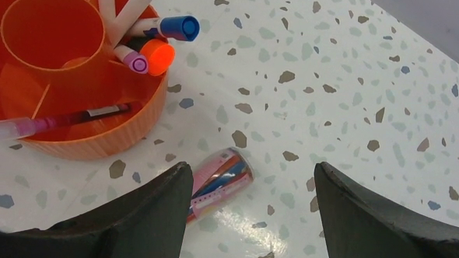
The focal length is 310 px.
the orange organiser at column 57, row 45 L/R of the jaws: Left
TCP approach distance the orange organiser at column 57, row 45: 13.4 centimetres
